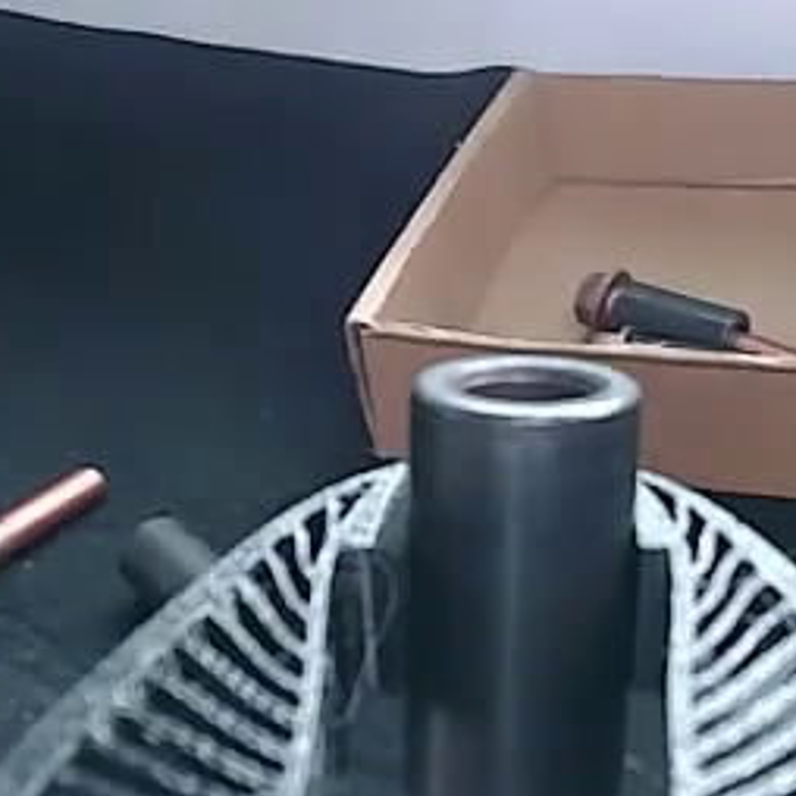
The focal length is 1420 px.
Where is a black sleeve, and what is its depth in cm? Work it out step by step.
Position in the image: (528, 593)
Endpoints: (402, 595), (637, 599)
Size in the image = √((637 - 402)² + (599 - 595)²) = 235 px
Real size ≈ 2.0 cm
Distance from the camera = focal length · real size / size in the image = 1420 · 2.0 / 235 = 12.1 cm
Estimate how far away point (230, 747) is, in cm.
10.0
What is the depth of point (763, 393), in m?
0.32
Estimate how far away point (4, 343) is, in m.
0.46
